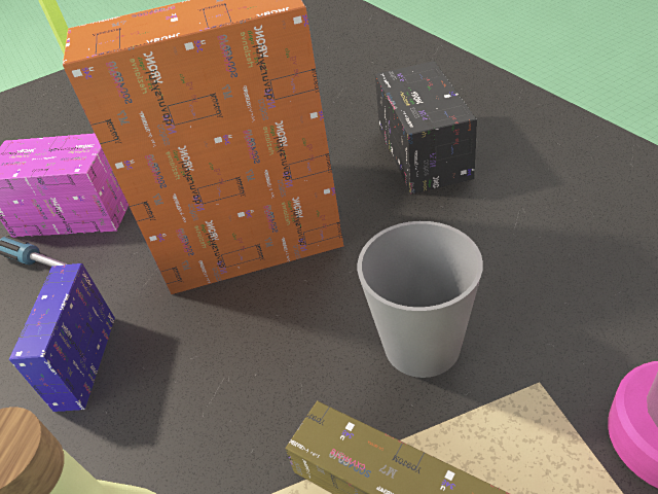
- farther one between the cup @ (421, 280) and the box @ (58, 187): The box.
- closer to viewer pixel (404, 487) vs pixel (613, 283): Pixel (404, 487).
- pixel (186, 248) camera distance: 51.7 cm.
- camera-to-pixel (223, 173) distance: 47.7 cm.
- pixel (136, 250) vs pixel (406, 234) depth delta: 15.8 cm.
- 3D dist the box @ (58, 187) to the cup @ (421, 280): 36.7 cm.
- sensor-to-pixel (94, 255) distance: 60.2 cm.
